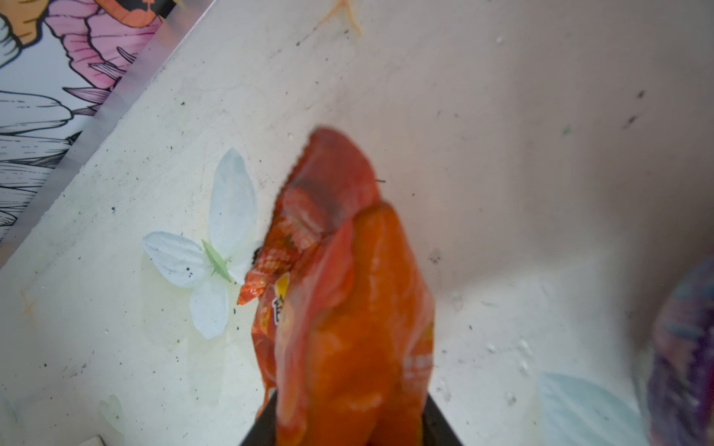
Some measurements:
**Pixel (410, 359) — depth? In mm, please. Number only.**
69

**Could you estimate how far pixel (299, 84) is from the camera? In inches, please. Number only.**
4.9

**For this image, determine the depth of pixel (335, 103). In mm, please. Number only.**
121

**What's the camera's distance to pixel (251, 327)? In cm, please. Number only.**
15.4

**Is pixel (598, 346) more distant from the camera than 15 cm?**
nope

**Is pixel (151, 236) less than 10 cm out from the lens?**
nope

